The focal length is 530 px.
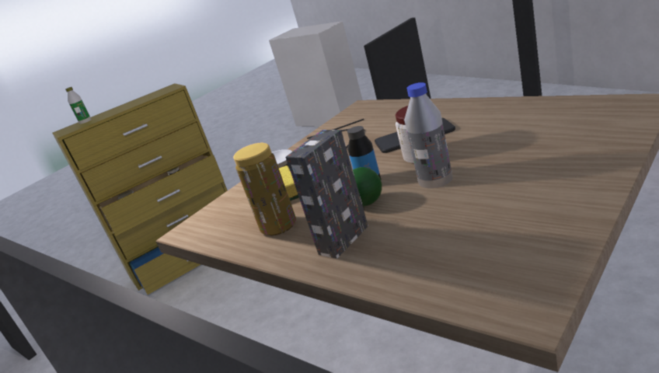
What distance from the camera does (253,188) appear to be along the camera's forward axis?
2.830 feet

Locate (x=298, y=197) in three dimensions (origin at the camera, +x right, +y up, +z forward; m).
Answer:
(-0.060, -0.021, 1.010)

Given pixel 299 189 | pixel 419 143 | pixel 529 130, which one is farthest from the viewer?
pixel 529 130

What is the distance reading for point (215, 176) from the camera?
2673 mm

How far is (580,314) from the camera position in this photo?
597mm

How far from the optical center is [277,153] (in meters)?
1.210

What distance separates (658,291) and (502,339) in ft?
4.915

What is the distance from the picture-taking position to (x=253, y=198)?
0.874 meters

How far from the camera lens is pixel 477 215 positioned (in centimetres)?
79.4

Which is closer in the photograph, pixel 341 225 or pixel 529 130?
pixel 341 225

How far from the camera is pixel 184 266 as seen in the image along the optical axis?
2650 millimetres

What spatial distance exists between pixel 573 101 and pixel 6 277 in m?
1.039

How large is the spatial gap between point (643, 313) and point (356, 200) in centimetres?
135.2

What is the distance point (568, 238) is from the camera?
0.691 m

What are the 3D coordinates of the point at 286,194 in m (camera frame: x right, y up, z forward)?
(-0.073, -0.014, 0.897)

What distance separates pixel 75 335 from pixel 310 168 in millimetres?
366

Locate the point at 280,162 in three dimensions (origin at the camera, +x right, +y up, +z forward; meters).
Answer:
(-0.105, 0.051, 1.143)

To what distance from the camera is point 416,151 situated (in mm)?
884

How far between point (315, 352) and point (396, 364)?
318 mm

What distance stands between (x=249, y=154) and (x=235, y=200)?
0.810 ft

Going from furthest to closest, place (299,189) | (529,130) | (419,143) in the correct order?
1. (529,130)
2. (419,143)
3. (299,189)

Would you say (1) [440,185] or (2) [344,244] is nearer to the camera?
(2) [344,244]
